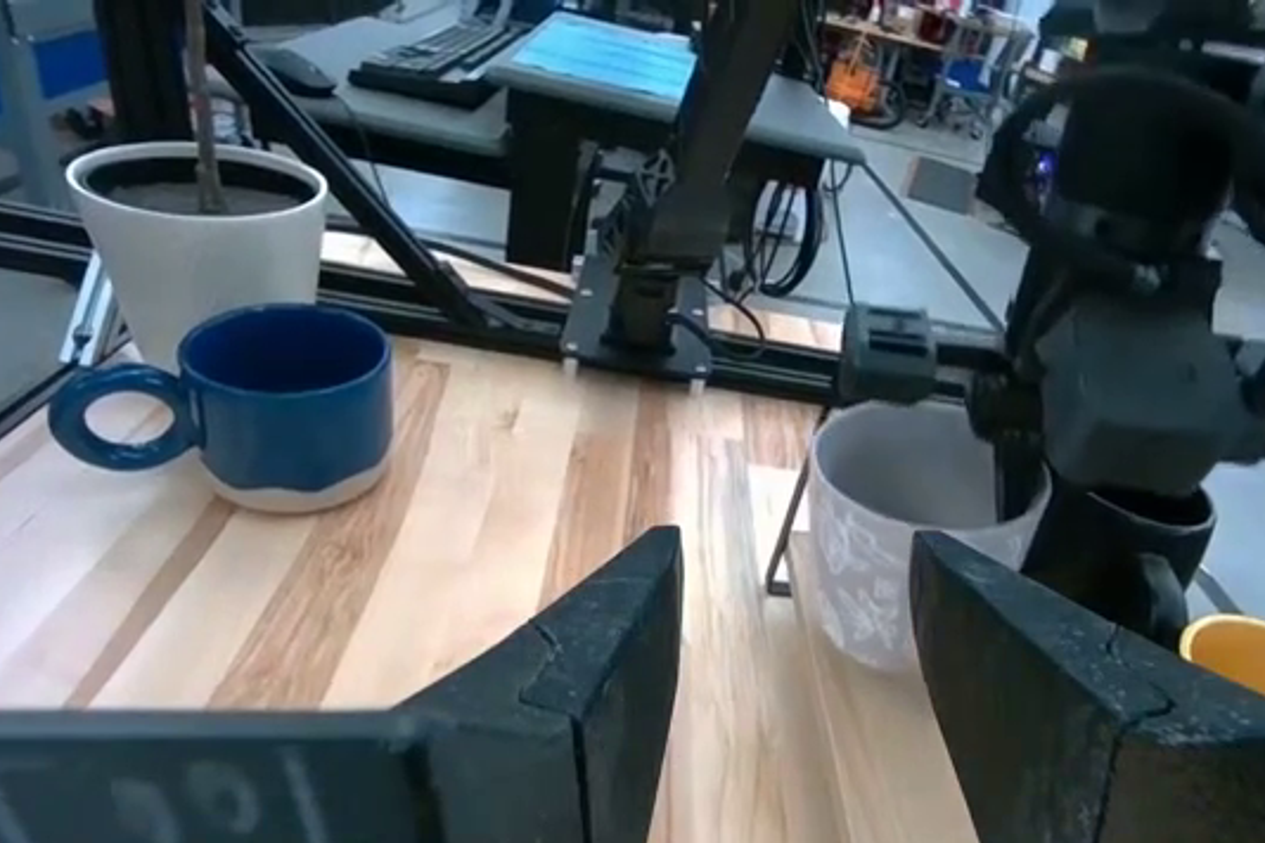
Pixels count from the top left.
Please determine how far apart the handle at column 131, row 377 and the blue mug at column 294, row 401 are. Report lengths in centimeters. About 9.4 centimeters.
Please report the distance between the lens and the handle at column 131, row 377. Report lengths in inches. About 16.6 inches.
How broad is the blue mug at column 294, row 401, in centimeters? About 10.9 centimeters.
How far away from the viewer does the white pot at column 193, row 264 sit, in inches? About 18.2 inches.
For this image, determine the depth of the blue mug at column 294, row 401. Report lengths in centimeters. About 42.1 centimeters.
